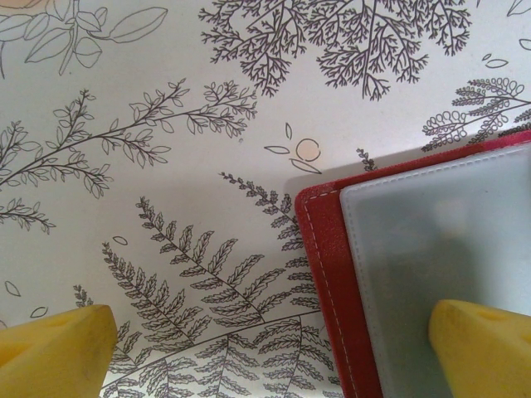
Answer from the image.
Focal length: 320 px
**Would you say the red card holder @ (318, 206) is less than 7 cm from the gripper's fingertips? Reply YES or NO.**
YES

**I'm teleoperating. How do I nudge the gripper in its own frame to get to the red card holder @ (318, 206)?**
right 1.3 cm, up 2.8 cm, forward 1.5 cm

